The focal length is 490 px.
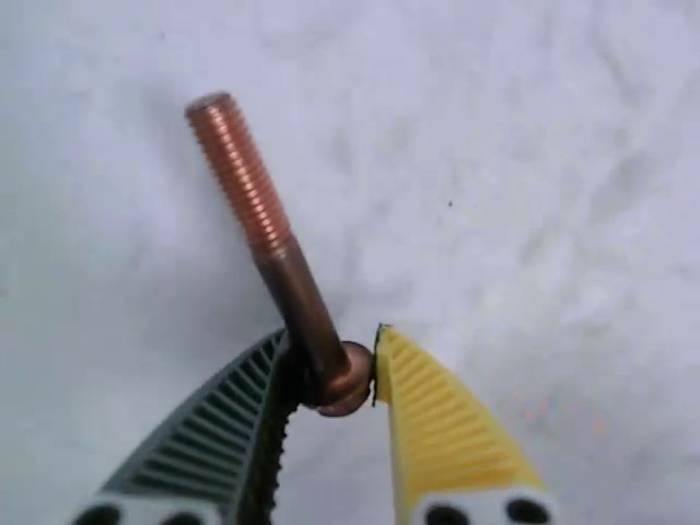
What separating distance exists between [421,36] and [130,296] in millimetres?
107

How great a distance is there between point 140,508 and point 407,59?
0.341ft

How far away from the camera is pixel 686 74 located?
11.7 cm

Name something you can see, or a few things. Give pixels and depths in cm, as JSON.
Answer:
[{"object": "copper bolt", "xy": [264, 224], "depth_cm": 10.3}]

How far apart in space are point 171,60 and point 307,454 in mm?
132

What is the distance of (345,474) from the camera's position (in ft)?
0.586

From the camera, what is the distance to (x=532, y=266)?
140 millimetres

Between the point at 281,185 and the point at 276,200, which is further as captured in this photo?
the point at 281,185

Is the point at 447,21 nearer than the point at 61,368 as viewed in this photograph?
Yes

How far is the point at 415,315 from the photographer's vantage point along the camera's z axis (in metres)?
0.148

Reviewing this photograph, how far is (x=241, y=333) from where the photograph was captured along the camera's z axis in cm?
15.2

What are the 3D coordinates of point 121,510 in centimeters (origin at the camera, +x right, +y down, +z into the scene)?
(-3.3, 3.6, 7.2)

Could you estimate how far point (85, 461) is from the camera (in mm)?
177

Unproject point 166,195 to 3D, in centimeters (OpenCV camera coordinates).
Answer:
(-4.9, -1.8, 13.2)

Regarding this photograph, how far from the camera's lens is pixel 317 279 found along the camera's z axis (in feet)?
0.469

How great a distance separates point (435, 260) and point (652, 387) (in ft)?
0.282

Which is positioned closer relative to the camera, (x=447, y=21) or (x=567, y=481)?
(x=447, y=21)

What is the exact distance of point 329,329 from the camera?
0.381ft
